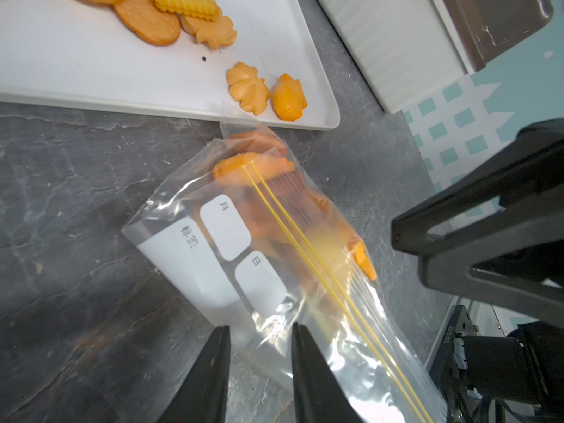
Aligning the claw with the white tray @ (38,51) in the gripper's frame takes 0.107 m left and 0.098 m up.
The remaining forward travel before the fingers are even with the white tray @ (38,51) is 0.072 m.
